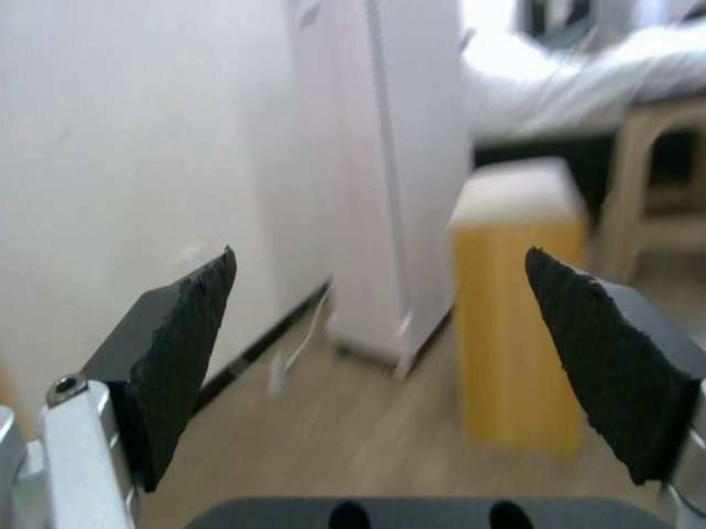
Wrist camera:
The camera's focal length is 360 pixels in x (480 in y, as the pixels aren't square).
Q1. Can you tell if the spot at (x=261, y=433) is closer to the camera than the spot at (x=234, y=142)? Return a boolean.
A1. True

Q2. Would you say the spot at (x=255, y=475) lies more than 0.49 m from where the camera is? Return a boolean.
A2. True

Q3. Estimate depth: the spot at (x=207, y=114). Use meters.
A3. 1.144

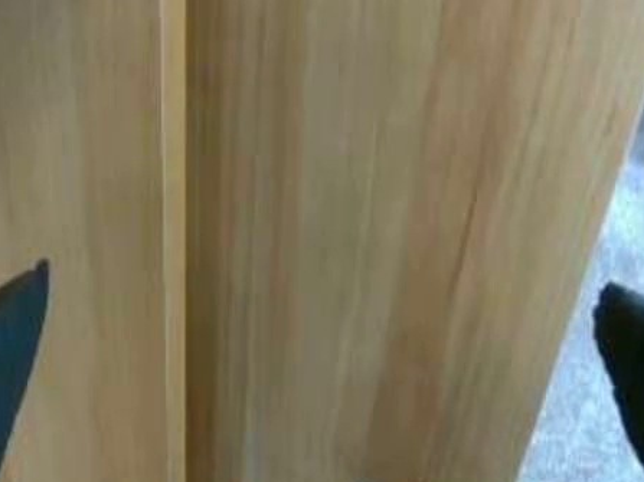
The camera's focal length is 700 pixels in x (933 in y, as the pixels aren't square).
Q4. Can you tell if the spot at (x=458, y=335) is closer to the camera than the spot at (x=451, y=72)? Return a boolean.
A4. False

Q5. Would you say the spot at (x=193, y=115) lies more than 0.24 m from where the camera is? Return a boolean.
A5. True

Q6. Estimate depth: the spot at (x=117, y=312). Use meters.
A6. 0.302

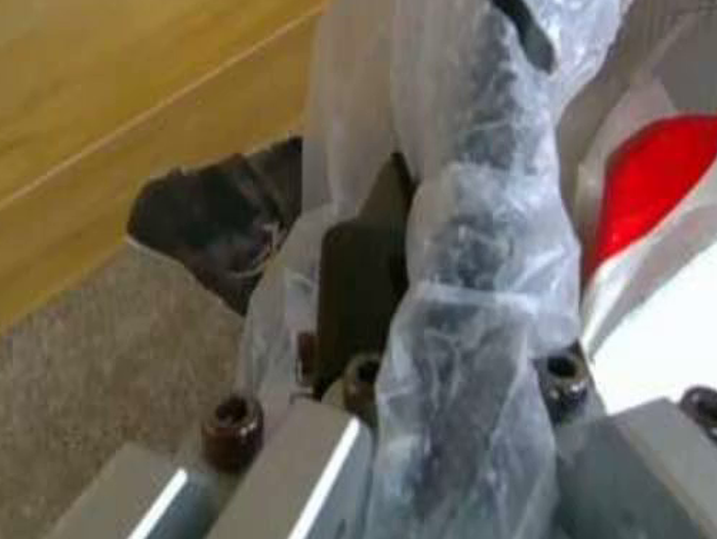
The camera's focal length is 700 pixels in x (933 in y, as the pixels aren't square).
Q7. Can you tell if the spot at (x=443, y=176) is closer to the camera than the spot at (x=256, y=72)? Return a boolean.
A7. True

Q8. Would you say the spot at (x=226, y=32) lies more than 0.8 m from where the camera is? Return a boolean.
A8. False

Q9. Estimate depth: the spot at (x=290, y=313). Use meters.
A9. 0.146

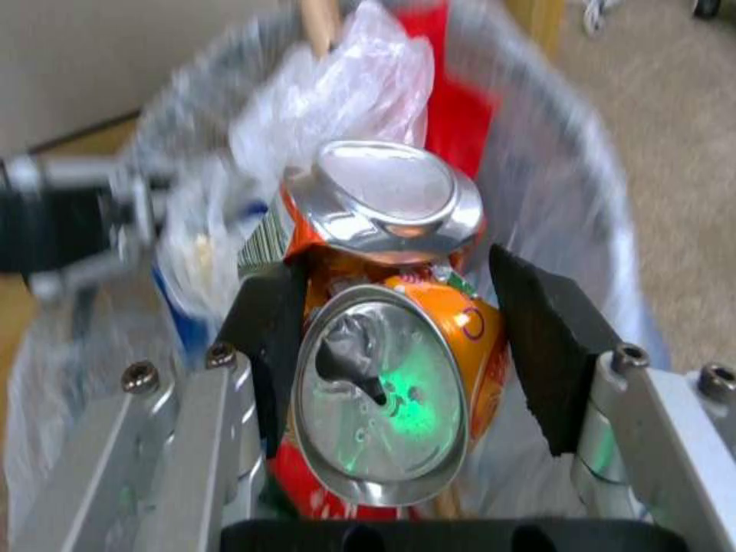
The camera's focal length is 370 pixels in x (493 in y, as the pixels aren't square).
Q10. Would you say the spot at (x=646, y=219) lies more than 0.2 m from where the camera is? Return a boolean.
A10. True

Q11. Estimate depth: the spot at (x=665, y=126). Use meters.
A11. 0.669

